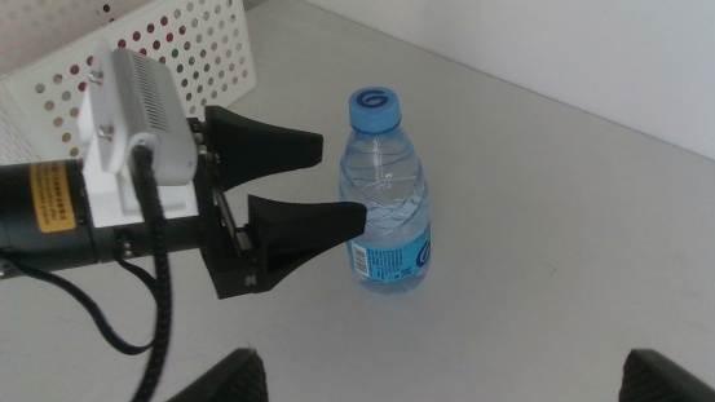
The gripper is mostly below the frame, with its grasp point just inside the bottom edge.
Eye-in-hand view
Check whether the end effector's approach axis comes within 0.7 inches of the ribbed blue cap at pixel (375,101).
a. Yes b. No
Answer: b.
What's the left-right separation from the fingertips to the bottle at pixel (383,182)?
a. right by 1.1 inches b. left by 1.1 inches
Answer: b.
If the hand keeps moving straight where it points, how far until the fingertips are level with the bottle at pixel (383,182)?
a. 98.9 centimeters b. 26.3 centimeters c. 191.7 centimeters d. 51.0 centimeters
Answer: b.
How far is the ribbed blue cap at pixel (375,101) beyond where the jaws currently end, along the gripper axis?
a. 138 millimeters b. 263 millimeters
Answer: b.
